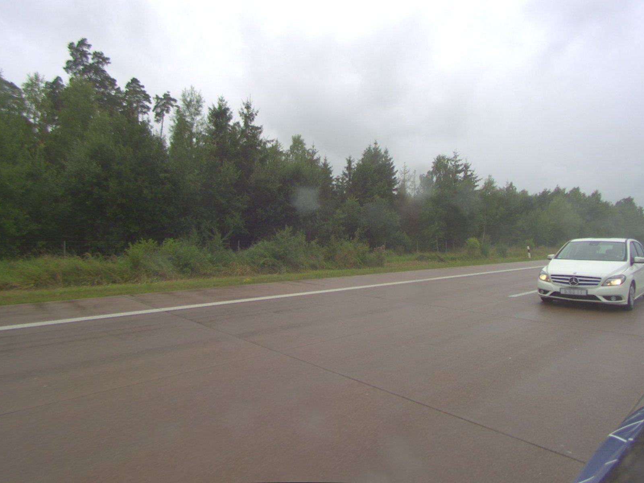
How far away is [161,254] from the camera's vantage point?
19143 millimetres

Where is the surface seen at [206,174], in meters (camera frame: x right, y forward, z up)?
(-7.68, 26.04, 4.25)

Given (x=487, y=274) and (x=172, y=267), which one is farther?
(x=172, y=267)

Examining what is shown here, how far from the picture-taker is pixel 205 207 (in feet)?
88.4

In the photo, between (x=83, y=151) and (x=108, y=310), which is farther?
(x=83, y=151)

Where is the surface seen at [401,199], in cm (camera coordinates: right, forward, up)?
(939, 4779, 476)

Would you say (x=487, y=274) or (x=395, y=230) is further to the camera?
(x=395, y=230)

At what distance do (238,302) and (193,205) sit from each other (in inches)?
717

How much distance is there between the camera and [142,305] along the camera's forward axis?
340 inches

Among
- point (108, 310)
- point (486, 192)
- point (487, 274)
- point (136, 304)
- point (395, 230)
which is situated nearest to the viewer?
point (108, 310)

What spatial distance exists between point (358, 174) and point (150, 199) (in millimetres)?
25153

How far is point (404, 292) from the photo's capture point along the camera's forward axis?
441 inches

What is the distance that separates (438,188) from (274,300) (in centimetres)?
4178

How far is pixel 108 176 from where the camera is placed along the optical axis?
23887 mm

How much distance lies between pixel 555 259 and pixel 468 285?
301 centimetres

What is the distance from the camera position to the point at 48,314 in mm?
7296

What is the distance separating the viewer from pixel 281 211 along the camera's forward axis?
2853cm

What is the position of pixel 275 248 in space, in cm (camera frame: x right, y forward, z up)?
(-275, 2361, -41)

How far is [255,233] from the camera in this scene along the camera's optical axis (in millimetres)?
28641

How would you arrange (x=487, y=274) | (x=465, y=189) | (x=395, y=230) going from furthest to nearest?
(x=465, y=189) → (x=395, y=230) → (x=487, y=274)

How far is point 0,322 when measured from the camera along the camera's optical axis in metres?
6.77

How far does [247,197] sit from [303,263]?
20.7ft

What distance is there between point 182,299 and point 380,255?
22.5 m
